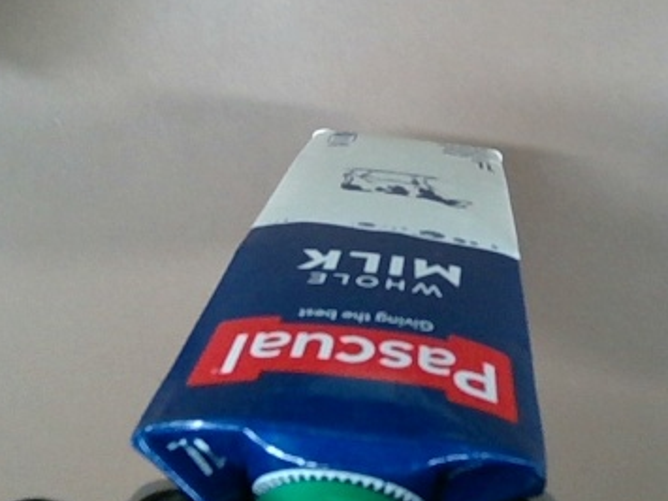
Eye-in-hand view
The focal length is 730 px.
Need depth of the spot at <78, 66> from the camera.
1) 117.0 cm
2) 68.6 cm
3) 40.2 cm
3) 40.2 cm
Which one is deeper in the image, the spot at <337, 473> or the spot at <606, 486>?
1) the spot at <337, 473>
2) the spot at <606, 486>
2) the spot at <606, 486>
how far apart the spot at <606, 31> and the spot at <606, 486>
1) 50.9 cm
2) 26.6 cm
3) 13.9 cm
2) 26.6 cm
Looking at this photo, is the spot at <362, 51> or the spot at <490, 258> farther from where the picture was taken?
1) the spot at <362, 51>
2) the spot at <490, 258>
1) the spot at <362, 51>
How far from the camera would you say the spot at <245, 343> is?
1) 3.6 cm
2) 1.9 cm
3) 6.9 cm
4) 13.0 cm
4) 13.0 cm
